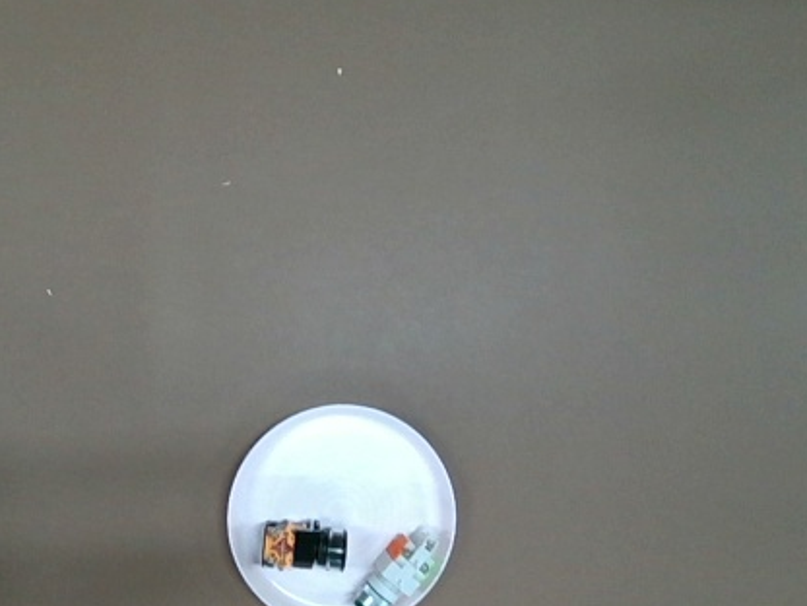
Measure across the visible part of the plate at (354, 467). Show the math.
Actual span ≈ 18.5 cm
Edge pixels: (227, 518), (454, 518)
Span in the image = 454 - 227 = 227 px
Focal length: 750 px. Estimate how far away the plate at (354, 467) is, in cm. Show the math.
Depth = focal length · actual span / span in the image = 750 · 18.5 / 227 = 61.1 cm
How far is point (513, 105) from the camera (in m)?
0.61
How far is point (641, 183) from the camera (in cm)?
61.9
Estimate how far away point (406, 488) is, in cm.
61.8
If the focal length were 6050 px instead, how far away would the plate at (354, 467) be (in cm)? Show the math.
Depth = focal length · actual span / span in the image = 6050 · 18.5 / 227 = 493.1 cm
